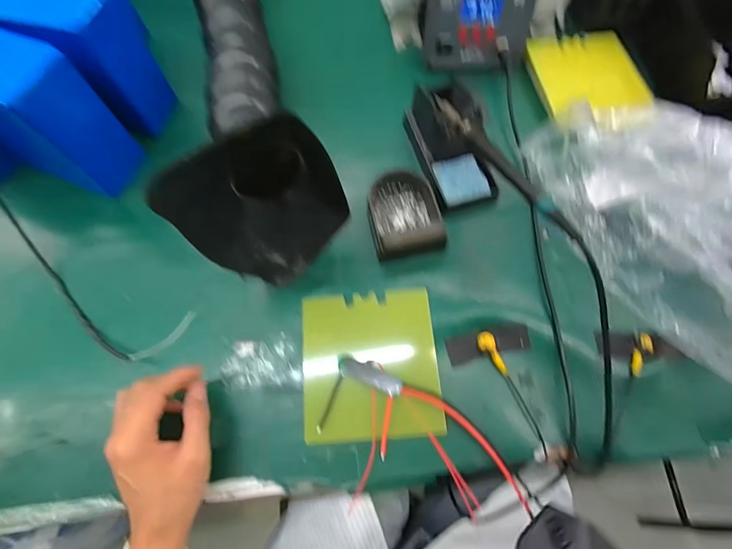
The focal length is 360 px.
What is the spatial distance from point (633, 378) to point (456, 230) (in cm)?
22.8

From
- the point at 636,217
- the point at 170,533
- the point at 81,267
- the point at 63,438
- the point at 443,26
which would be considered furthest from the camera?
the point at 443,26

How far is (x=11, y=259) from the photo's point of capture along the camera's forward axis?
41.8cm

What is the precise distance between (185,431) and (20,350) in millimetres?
226

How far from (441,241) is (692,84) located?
1.289 feet

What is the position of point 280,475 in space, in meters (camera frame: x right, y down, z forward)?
(-0.078, 0.184, 0.331)

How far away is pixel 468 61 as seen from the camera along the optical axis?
19.77 inches

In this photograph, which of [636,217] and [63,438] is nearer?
[63,438]

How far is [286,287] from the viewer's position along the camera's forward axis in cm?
39.1

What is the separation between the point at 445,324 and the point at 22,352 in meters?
0.438

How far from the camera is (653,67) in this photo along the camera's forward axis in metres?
0.520

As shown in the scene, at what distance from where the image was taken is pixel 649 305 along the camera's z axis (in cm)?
37.1

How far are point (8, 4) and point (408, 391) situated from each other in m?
0.574

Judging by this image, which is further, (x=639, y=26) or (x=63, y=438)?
(x=639, y=26)

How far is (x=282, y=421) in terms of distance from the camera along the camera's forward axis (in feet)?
1.140

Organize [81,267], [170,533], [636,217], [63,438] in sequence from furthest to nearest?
[81,267]
[636,217]
[63,438]
[170,533]

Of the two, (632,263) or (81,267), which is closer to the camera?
(632,263)

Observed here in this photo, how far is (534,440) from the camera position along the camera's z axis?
1.099ft

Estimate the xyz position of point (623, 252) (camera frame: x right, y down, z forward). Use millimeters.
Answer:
(270, -23, 378)

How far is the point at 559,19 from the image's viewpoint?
0.539m

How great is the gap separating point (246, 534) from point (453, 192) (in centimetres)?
87.2

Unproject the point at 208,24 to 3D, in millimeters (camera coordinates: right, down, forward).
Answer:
(-176, -280, 405)

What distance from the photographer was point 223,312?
386 millimetres
